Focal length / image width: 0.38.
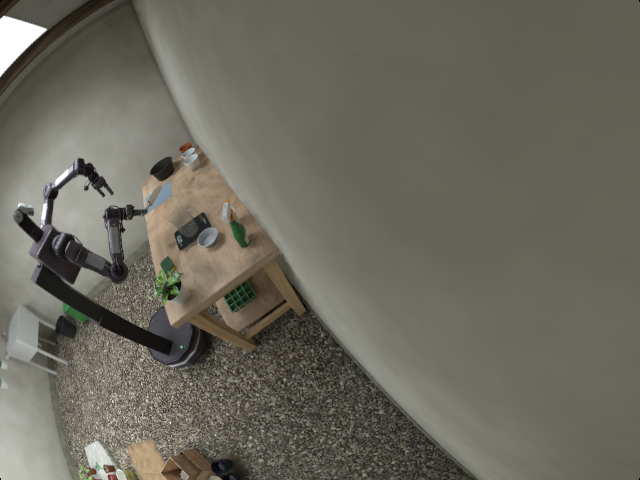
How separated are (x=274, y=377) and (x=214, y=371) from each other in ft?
1.655

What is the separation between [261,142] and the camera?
0.375 meters

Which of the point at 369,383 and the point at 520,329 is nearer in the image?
the point at 520,329

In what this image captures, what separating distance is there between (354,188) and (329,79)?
106mm

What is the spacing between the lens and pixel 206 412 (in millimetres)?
1354

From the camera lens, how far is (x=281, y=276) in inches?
49.84

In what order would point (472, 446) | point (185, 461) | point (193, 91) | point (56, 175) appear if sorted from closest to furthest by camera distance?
point (472, 446), point (193, 91), point (185, 461), point (56, 175)

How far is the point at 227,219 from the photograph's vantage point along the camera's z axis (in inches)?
35.82

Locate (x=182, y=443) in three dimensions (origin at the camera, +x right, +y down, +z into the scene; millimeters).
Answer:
(-1086, 1607, 1187)

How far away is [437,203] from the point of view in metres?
0.147

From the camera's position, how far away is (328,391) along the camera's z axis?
4.602ft

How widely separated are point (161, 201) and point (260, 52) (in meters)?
1.626

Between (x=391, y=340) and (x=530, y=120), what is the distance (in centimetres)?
46.2

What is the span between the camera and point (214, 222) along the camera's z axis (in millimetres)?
1204

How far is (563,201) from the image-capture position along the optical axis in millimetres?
68

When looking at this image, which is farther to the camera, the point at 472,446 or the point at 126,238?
the point at 126,238

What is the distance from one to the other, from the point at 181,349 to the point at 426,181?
6.118 feet

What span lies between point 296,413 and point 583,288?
172.4 centimetres

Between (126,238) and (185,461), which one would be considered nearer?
(185,461)

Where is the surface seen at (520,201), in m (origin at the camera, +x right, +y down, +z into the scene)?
(0.102, -0.019, 0.091)

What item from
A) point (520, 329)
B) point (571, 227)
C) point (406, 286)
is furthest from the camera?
point (406, 286)

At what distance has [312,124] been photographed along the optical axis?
215 mm

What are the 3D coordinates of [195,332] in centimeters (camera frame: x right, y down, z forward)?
(-92.0, 68.4, 152.3)
